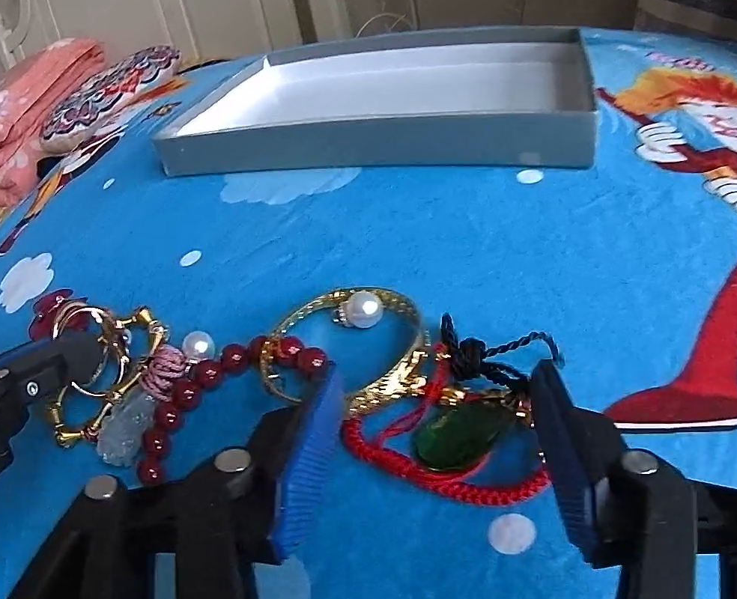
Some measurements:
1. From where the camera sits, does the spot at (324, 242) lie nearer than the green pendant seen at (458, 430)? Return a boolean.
false
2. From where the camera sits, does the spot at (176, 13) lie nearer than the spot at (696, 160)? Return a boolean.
false
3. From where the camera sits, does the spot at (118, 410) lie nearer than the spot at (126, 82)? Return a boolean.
true
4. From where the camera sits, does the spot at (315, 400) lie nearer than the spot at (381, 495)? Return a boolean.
true
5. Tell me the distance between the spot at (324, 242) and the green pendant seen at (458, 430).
4.7 inches
